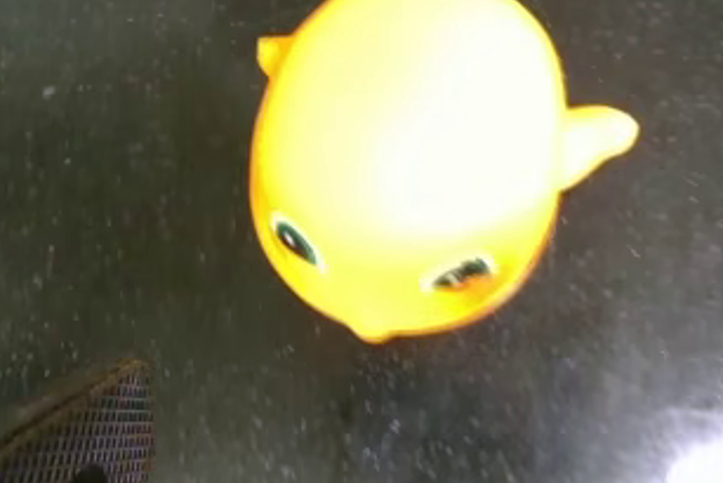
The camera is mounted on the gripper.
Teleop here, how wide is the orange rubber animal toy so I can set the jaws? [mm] 64
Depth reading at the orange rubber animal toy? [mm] 123
